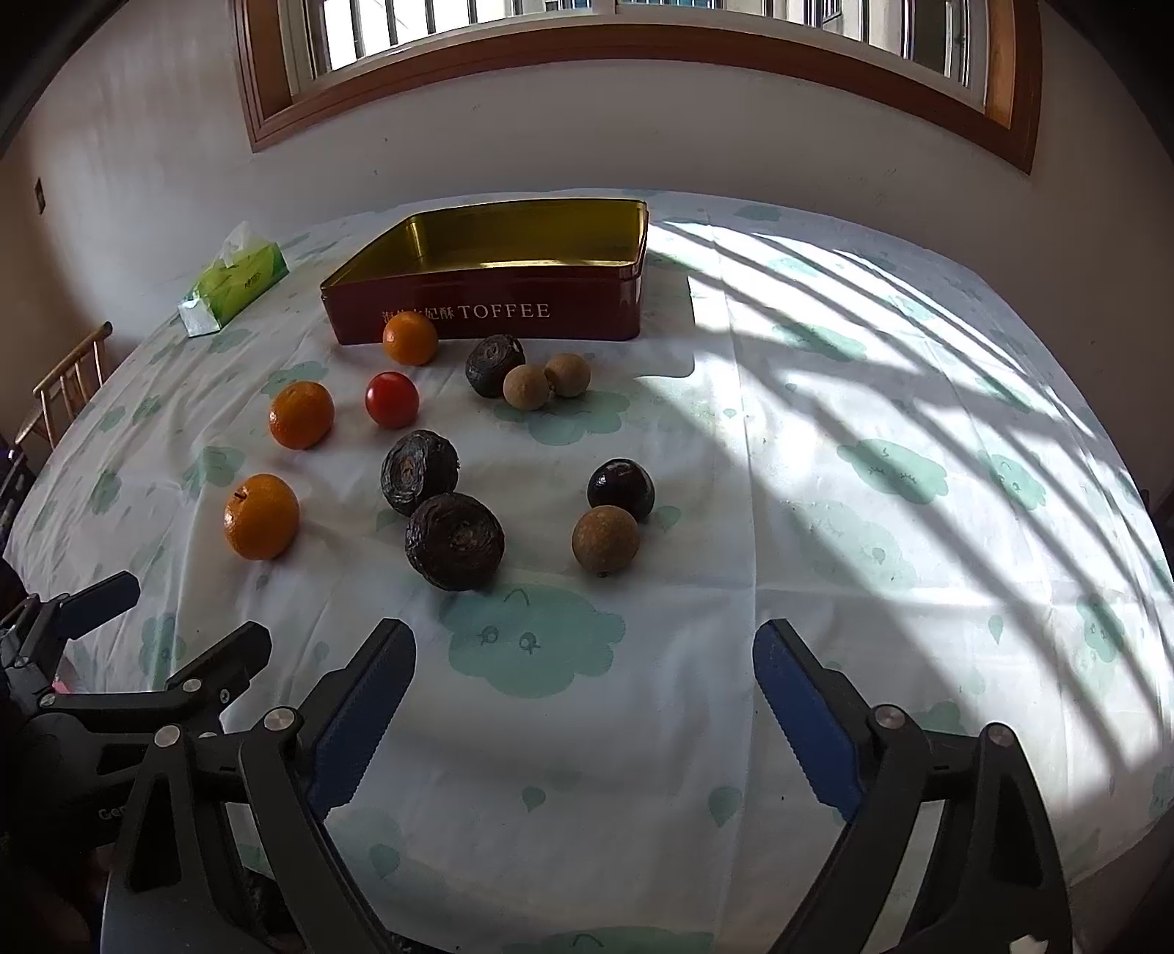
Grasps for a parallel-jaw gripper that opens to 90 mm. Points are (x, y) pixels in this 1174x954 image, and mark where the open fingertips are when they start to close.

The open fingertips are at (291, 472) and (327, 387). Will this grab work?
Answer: Yes

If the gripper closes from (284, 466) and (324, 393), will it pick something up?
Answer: Yes

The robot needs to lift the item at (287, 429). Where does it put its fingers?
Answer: [[265, 456], [349, 398]]

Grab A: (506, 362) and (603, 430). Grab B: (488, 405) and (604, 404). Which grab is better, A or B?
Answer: B

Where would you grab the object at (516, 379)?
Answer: [[489, 410], [605, 375]]

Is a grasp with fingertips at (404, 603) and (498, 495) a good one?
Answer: Yes

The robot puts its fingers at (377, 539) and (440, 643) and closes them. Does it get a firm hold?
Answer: No

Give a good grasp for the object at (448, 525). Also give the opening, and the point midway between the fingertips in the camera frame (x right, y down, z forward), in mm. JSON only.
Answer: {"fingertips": [[420, 626], [494, 487]], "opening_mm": 68, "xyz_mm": [-49, 21, 172]}

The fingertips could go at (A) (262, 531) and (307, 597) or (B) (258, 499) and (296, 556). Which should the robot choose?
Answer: B

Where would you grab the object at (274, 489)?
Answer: [[211, 565], [339, 492]]

